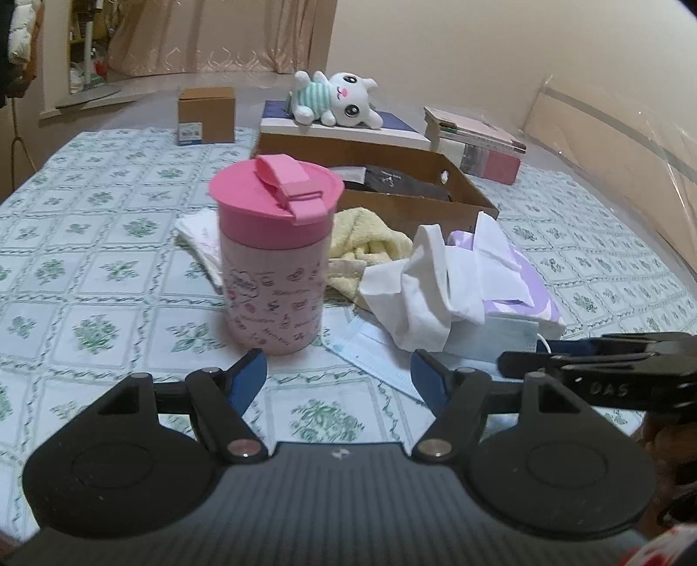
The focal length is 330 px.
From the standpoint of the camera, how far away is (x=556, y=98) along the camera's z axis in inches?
51.62

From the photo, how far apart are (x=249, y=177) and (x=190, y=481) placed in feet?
0.644

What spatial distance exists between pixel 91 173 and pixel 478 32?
1.721 meters

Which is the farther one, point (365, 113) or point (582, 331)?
point (365, 113)

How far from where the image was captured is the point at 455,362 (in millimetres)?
270

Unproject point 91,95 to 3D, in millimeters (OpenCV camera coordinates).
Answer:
(-1234, -898, 1067)

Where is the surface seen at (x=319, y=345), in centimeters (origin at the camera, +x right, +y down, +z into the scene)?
(-1.7, 6.0, 27.5)

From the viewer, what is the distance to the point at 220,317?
0.277m

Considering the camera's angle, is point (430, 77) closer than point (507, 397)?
No

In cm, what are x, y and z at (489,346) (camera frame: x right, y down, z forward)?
(13.2, 6.2, 25.9)

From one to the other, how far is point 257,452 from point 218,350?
0.212m

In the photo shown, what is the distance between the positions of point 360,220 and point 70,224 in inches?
15.48

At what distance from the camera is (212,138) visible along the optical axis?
597mm

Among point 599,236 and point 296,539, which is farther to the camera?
point 599,236

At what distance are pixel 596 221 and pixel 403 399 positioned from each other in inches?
32.80

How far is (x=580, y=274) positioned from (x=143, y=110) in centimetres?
117.4

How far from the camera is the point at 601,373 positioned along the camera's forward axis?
120mm

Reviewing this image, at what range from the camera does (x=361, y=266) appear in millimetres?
309

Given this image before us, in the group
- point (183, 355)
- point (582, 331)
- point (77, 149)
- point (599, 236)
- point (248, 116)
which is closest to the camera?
point (183, 355)

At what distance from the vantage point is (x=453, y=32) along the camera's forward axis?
46.56 inches

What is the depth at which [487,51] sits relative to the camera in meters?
1.257

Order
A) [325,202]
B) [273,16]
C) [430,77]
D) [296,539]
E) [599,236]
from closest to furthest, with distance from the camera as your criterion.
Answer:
1. [296,539]
2. [325,202]
3. [599,236]
4. [430,77]
5. [273,16]

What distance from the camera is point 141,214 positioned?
37.3 cm
